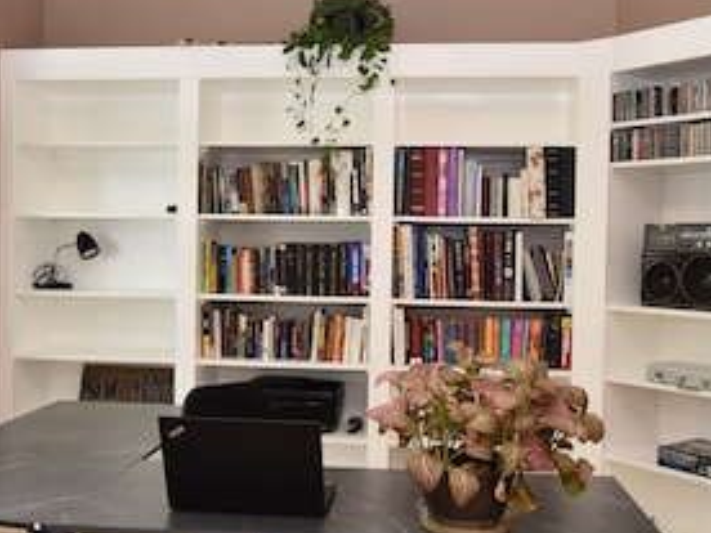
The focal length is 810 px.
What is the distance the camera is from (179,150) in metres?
3.72

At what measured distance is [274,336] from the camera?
12.3 feet

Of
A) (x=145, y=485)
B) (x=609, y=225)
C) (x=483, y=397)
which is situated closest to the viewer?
(x=483, y=397)

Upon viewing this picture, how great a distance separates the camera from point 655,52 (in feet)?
10.5

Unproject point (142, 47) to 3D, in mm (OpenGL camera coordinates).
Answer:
(-1013, 1050, -3826)

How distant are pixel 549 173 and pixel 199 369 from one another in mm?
1839

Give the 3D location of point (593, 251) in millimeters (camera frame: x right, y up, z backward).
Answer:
(1008, 70, -3402)

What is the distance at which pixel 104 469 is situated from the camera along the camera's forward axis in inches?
84.6

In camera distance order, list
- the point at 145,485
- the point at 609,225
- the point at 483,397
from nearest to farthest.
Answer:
the point at 483,397 → the point at 145,485 → the point at 609,225

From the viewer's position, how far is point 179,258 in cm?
373

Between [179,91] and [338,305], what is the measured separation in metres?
1.26

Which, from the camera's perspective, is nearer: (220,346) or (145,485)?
(145,485)

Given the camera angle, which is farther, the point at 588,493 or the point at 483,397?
the point at 588,493

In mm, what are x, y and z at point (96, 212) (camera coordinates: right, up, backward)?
(-1260, 270, -3948)

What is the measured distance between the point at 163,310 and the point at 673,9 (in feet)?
9.17

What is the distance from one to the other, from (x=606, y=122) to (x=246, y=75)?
1.60 m

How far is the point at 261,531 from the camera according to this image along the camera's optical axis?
1.75 metres

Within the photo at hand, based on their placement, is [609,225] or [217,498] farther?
[609,225]

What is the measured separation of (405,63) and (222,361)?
5.24ft

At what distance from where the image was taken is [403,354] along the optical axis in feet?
12.0

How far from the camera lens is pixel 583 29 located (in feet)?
12.3

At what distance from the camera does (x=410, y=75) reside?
353 centimetres

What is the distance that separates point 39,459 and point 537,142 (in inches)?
98.8
